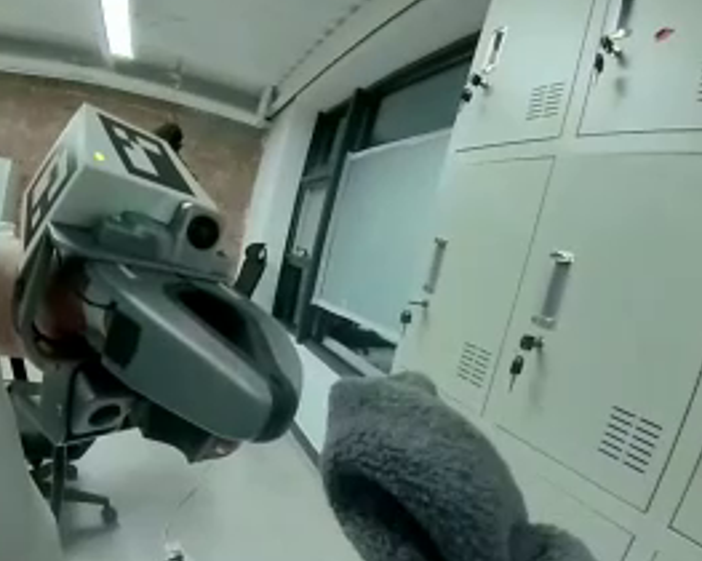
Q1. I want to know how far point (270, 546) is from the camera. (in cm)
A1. 143.7 centimetres

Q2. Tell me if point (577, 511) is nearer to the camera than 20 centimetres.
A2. No

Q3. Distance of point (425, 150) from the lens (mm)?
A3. 2772 millimetres

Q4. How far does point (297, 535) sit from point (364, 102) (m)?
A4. 3.672 metres

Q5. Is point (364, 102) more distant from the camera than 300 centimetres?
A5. Yes

